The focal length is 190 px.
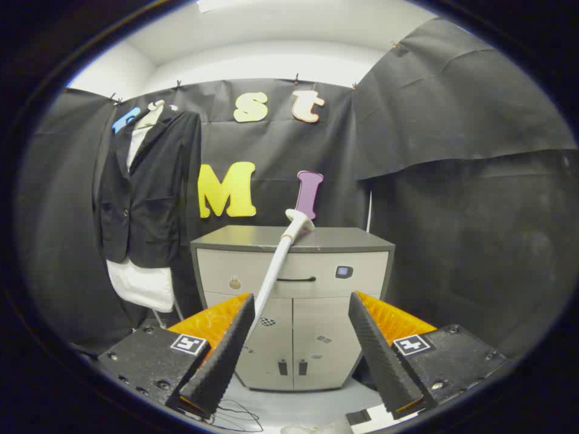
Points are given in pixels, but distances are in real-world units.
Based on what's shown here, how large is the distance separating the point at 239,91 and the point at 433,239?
1.311 m

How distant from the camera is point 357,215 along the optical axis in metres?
0.955

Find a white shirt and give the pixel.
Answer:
[142, 284]

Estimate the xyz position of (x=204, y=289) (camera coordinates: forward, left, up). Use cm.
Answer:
(45.8, 23.5, -22.3)

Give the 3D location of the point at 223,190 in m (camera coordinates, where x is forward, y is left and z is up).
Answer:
(0.942, 0.337, 0.152)

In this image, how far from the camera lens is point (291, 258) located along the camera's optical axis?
1.480ft

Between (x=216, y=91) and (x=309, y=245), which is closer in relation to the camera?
(x=309, y=245)

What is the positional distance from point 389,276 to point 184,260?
619 millimetres

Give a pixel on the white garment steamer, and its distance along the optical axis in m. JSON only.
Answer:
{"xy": [276, 265], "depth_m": 0.395}

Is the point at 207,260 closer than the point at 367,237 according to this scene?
Yes

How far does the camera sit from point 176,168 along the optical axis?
51.8 cm

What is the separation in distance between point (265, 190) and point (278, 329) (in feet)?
2.366

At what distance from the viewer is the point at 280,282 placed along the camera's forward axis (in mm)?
455

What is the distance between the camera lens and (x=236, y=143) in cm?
93.2

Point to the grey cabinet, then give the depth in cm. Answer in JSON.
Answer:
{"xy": [330, 238], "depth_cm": 53.4}

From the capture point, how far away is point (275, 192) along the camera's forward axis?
967 mm

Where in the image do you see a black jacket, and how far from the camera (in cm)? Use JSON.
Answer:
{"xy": [146, 193], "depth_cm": 48.5}

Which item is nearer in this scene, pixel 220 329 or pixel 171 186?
pixel 220 329

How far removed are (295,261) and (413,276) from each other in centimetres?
48.1

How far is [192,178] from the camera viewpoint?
559 millimetres

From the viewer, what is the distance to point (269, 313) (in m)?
0.464
